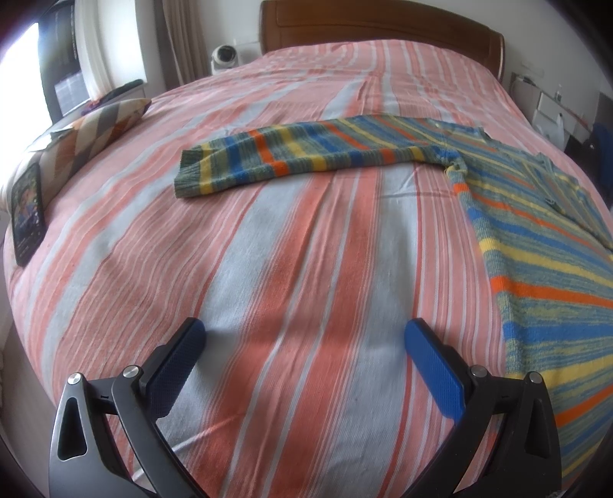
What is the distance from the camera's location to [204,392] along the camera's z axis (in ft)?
0.25

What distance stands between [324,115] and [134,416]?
309 millimetres

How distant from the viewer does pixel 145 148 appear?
238 mm

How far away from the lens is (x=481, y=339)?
83 millimetres

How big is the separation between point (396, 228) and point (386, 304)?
0.162 ft

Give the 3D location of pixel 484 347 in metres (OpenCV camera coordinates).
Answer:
(0.084, 0.045, 0.080)

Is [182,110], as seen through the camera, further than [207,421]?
Yes

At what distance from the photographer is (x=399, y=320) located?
3.68 inches

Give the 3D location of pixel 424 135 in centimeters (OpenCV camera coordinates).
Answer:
(13.8, -13.6, 22.2)

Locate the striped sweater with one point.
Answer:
[536,238]

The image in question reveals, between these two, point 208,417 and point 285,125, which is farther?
point 285,125

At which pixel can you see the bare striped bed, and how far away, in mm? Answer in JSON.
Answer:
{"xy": [267, 268], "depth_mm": 114}

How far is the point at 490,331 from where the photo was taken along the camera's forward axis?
0.08 m

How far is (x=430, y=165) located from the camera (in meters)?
0.17

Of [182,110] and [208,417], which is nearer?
[208,417]

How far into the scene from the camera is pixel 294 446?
0.07 m

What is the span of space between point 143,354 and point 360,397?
9.7cm

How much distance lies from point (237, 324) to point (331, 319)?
0.132 ft

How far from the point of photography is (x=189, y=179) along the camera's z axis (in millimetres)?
159
